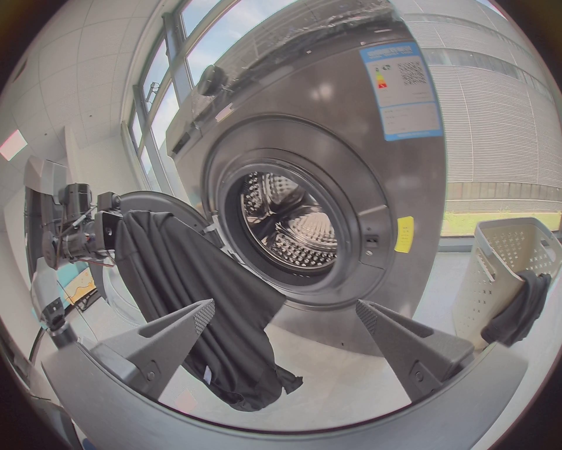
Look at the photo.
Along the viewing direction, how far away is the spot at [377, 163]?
Roughly 0.152 m from the viewpoint.
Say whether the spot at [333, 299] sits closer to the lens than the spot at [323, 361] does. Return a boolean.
true
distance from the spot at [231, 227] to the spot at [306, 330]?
Best guess: 0.420 m.
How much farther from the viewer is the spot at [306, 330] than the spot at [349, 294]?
0.173 m behind.
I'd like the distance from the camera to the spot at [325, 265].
The depth is 0.381 m.
